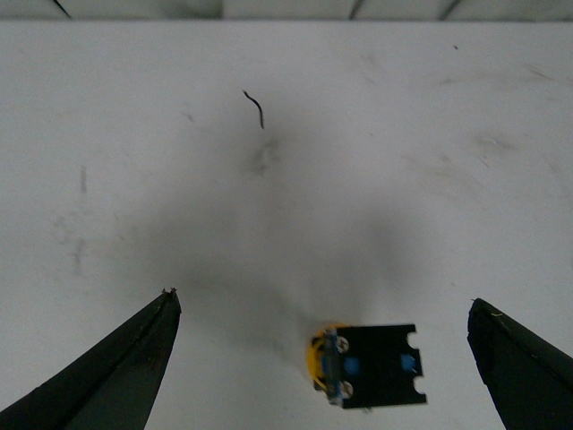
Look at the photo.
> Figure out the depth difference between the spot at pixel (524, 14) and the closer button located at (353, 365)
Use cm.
Approx. 17.7 cm.
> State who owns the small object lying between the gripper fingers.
Can't tell from the photo.
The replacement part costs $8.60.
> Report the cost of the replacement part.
$8.60
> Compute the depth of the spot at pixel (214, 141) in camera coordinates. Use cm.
Approx. 24.9 cm.
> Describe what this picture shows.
A small dark squarish object with a yellow-orange part at one end lies on a scuffed pale surface between two black gripper fingers, with a thin dark curved scrap farther away.
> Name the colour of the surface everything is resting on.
Whitish grey
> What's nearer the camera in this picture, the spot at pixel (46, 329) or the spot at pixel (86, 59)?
The spot at pixel (46, 329).
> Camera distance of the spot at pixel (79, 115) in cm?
Approx. 24.8 cm.
